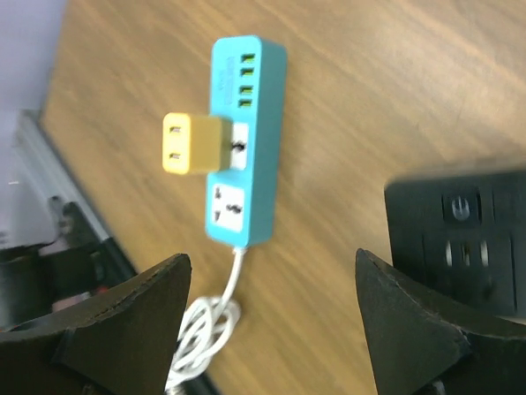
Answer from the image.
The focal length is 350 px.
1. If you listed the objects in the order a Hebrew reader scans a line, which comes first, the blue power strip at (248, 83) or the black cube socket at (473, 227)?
The black cube socket.
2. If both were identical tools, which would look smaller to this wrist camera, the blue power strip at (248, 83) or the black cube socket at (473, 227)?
The blue power strip.
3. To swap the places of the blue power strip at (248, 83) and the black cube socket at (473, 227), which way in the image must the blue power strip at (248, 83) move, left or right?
Right.
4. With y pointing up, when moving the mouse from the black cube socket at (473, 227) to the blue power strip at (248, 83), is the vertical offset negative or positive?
Positive.
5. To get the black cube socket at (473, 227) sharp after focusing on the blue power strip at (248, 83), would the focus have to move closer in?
Yes.
